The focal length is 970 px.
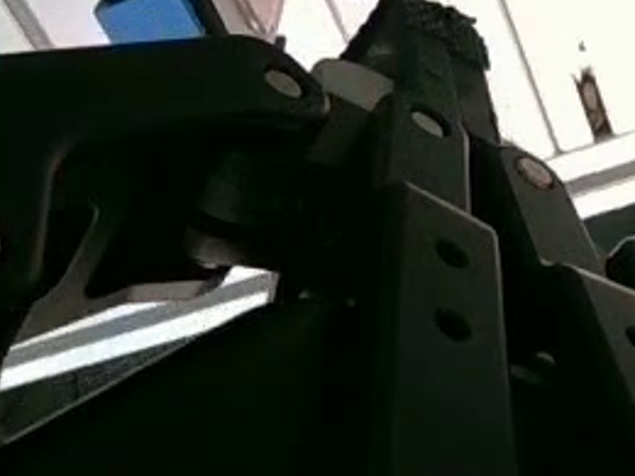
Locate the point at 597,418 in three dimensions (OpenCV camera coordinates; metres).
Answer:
(0.026, 0.016, 0.090)

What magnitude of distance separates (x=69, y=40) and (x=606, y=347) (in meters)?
0.334

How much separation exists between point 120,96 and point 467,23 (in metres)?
0.089

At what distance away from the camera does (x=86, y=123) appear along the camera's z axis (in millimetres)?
94

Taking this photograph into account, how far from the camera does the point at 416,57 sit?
0.486 feet

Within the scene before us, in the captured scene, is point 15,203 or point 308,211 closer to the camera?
point 15,203

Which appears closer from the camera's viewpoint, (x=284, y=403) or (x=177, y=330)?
(x=284, y=403)

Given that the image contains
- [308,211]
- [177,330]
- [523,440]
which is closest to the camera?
[523,440]

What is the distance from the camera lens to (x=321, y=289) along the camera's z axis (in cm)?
11.1

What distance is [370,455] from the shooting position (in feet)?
0.236

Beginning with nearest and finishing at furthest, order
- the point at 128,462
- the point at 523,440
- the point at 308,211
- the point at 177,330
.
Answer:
the point at 128,462
the point at 523,440
the point at 308,211
the point at 177,330

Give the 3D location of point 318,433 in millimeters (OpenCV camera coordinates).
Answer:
(0, 16, 81)

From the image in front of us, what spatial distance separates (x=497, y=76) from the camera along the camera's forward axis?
38.7 centimetres

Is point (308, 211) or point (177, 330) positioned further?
point (177, 330)

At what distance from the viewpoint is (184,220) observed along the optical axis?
0.111 m

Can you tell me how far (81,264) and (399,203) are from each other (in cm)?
3.3

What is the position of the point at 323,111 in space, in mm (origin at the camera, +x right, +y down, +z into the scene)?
(1, -15, 115)

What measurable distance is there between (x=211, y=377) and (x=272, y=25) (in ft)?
0.551

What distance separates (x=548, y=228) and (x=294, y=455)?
5.5cm

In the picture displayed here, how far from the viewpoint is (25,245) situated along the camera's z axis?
3.11 inches

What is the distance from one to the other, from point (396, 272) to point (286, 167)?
0.093ft

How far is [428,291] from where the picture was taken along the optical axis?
0.295ft

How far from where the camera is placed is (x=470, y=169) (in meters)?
0.134
